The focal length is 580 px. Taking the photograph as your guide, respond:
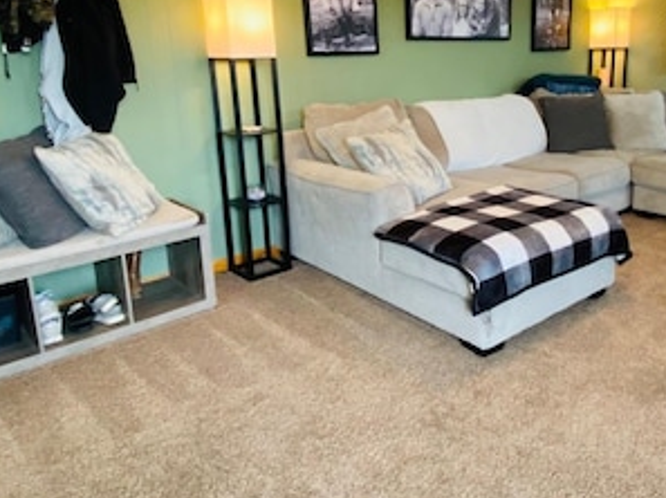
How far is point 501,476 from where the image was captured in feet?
5.83

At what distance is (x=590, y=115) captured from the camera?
13.4 ft

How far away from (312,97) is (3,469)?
7.96 feet

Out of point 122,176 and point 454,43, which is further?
point 454,43

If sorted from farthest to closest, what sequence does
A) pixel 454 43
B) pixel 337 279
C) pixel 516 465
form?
pixel 454 43 → pixel 337 279 → pixel 516 465

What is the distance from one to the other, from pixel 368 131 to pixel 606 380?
1.85 metres

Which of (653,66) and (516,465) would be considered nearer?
(516,465)

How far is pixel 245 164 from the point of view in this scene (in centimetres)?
361

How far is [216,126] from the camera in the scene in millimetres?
3409

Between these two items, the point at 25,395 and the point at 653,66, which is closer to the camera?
the point at 25,395

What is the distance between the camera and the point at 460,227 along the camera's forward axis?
2.48 metres

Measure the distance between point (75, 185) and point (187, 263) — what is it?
27.2 inches

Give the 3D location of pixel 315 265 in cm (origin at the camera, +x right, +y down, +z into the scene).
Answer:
(-7, 7, 349)

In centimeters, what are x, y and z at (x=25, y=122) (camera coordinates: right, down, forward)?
(-140, -63, 301)

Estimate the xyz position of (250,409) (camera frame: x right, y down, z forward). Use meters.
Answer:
(-0.26, 0.54, 2.27)

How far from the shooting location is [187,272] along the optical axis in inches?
127

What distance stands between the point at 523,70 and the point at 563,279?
2.77m

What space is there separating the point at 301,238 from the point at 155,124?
3.29ft

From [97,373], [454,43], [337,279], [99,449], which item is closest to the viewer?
[99,449]

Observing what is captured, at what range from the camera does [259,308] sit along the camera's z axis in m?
3.09

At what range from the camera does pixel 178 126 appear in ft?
11.1

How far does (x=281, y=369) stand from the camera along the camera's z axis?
250 centimetres

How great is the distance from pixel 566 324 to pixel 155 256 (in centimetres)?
218
